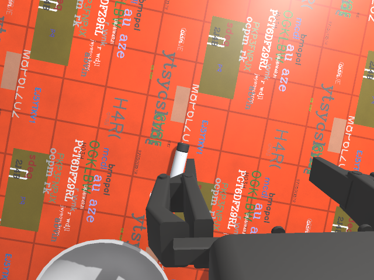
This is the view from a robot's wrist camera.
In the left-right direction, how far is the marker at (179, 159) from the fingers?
57 mm left.
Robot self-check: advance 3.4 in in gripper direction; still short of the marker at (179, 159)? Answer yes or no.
No.
